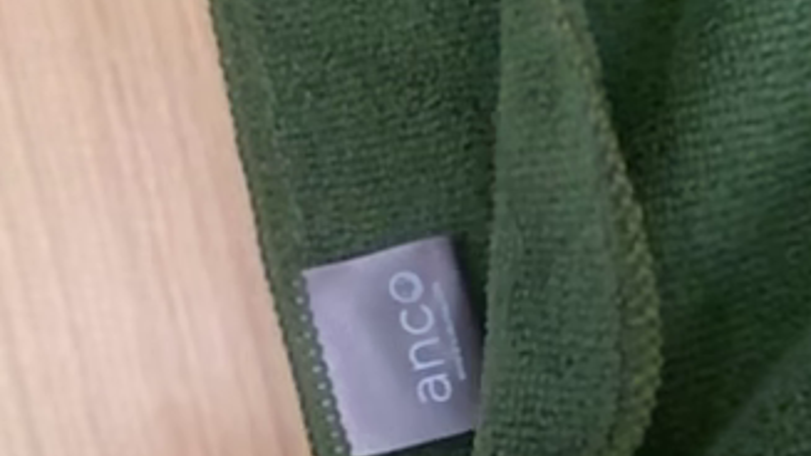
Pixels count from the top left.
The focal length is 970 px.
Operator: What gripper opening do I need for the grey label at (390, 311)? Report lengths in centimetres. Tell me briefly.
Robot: About 2.5 centimeters across.
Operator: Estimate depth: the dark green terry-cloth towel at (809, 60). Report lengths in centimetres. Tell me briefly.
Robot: 17.3 centimeters, roughly.
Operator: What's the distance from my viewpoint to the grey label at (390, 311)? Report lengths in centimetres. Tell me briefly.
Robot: About 15.8 centimeters from the camera.
